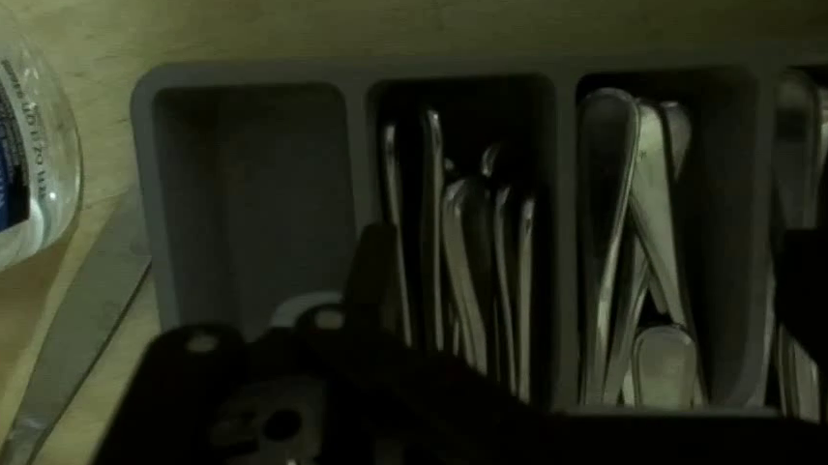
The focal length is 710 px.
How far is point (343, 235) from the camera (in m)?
0.267
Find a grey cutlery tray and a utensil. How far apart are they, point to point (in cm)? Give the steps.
Grey cutlery tray: at (254, 130), depth ~ 25.9 cm
Utensil: at (108, 276), depth ~ 27.2 cm
Difference in the image plane ~ 8.2 cm
Depth difference = 27.2 - 25.9 = 1.3 cm
Distance = sqrt(difference in the image plane**2 + depth difference**2) = sqrt(8.2**2 + 1.3**2) = 8.3 cm
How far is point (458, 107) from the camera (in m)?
0.244
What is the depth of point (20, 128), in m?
0.226
